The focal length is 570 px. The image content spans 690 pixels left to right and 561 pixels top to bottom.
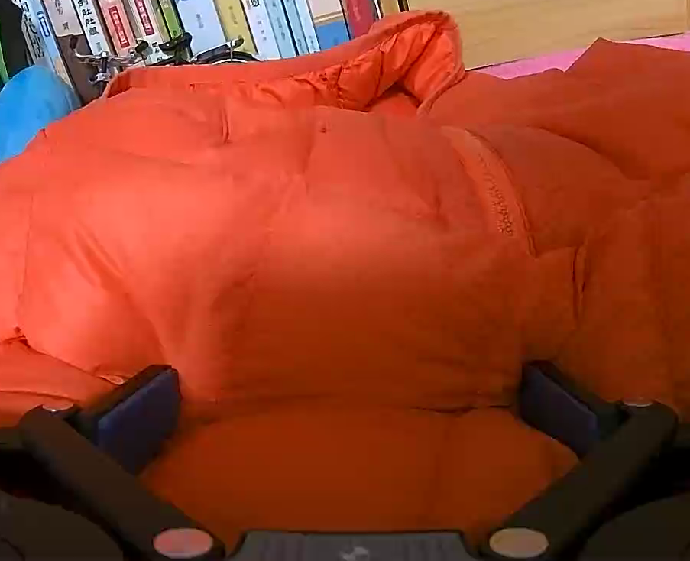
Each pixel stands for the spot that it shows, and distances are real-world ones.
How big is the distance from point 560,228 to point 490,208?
0.02 metres

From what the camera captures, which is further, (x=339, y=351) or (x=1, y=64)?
(x=1, y=64)

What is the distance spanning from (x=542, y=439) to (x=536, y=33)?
0.32 meters

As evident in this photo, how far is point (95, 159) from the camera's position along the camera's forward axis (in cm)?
14.8

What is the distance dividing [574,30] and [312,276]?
323 millimetres

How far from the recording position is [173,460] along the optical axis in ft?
0.39

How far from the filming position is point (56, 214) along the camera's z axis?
13.6cm

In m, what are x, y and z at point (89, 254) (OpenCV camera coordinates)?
(-0.064, -0.006, 0.132)

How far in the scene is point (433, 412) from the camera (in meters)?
0.13

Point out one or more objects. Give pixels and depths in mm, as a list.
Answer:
- jacket (341, 234): 137 mm

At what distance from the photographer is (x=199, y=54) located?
0.38 meters

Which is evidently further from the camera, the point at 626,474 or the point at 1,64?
the point at 1,64

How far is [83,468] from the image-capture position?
0.246 feet

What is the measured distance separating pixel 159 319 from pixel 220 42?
0.31 meters

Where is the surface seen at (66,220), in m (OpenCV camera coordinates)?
(-0.072, -0.015, 0.135)

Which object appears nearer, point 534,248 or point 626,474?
point 626,474

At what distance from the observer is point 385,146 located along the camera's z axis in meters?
0.16

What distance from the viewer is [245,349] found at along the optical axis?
134 mm
